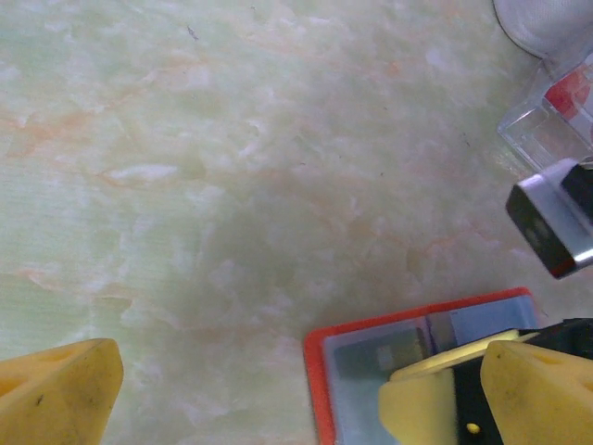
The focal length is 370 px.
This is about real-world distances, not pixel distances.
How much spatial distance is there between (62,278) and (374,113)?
19.4cm

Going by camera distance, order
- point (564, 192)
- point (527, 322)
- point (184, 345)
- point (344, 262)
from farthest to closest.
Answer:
point (527, 322), point (344, 262), point (184, 345), point (564, 192)

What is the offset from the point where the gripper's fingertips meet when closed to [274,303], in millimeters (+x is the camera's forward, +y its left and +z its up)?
(84, 12, -10)

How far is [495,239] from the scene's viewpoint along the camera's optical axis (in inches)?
9.37

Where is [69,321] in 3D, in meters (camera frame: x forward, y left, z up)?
(0.150, 0.094, -0.041)

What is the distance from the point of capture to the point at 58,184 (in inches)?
6.39

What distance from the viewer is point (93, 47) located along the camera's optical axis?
184 millimetres

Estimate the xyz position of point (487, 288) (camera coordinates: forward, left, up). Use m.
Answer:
(0.225, -0.119, -0.041)

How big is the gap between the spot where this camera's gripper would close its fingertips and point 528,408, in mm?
53

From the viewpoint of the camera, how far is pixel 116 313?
0.512 feet

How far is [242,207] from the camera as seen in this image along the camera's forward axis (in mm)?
187

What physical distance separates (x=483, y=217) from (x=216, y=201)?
173 millimetres

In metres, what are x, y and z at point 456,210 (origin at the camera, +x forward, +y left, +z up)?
(0.234, -0.103, 0.007)

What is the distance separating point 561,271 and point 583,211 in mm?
29

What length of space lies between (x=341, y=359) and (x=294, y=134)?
12.4cm

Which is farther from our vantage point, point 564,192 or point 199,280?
point 199,280

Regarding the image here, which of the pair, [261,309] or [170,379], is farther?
[261,309]

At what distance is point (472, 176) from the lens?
0.808ft

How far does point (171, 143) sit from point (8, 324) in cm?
10.4

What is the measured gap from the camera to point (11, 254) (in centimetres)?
15.0

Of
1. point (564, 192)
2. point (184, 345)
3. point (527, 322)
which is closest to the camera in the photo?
point (564, 192)

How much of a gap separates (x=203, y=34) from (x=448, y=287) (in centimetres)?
20.6

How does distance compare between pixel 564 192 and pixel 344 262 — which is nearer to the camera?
pixel 564 192

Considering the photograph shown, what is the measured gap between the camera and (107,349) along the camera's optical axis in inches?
3.47

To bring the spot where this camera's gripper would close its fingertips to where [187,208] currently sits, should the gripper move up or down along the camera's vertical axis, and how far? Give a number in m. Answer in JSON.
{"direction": "up", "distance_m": 0.037}

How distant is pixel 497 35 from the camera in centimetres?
29.8

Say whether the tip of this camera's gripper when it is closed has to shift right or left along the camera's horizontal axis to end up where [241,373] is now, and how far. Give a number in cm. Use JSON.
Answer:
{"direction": "left", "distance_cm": 2.6}
